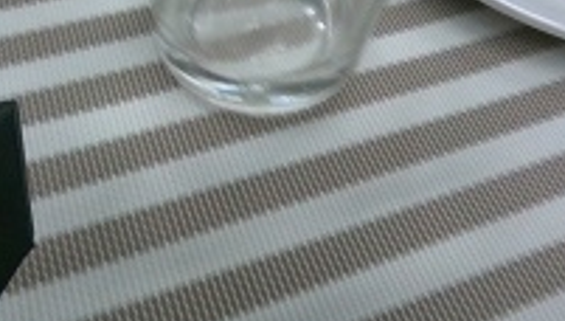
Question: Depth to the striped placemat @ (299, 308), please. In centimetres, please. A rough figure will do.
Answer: 15 cm

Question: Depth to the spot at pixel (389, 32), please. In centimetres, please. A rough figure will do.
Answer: 20 cm

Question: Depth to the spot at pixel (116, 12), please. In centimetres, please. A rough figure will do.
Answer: 19 cm

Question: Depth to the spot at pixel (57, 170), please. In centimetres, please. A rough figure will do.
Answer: 16 cm

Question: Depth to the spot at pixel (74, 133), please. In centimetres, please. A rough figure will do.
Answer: 17 cm

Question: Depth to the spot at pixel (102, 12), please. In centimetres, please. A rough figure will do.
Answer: 19 cm

